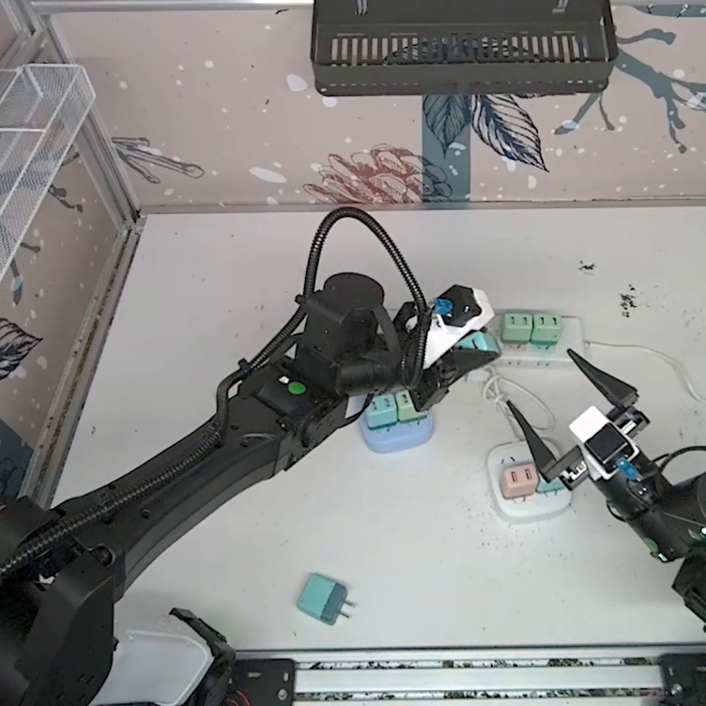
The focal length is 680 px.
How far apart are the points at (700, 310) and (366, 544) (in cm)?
62.9
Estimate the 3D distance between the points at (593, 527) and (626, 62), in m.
0.69
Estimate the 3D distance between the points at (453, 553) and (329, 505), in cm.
17.2
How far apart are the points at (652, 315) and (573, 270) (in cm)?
14.5
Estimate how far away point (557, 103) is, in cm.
113.1
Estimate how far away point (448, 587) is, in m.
0.82
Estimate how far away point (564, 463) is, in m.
0.64
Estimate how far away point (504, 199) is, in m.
1.26
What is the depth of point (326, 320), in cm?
60.0
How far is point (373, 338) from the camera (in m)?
0.64
